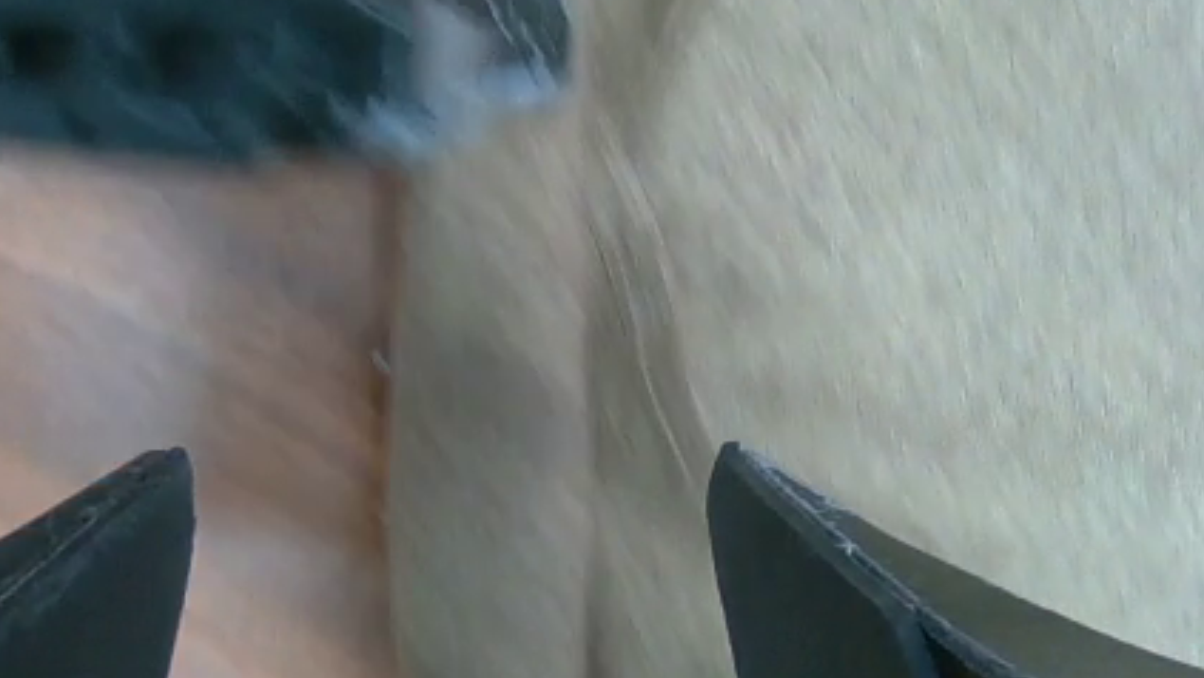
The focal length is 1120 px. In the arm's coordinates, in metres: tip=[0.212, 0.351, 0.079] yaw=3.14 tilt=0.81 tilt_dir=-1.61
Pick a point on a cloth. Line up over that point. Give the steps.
Cloth: at (932, 195)
Where the gripper would land: (439, 409)
Error right in the picture ≈ 0.096 m
Error up in the picture ≈ 0.041 m
Picture right, in the arm's axes = (cos(yaw), sin(yaw)) = (cos(3.14), sin(3.14)) = (-1.000, 0.002)
Picture up, in the arm's axes = (-sin(yaw), cos(yaw)) = (-0.002, -1.000)
Move = error right * picture right + error up * picture up = 0.096 * (-1.000, 0.002) + 0.041 * (-0.002, -1.000) = (-0.096, -0.041) m
Goal = tip + move = (0.212, 0.351) + (-0.096, -0.041) = (0.116, 0.310) m
Length of the move = sqrt((-0.096)^2 + (-0.041)^2) = 0.104 m
Lined up before the move (within 0.02 m)? 0.104 >= 0.02, so no
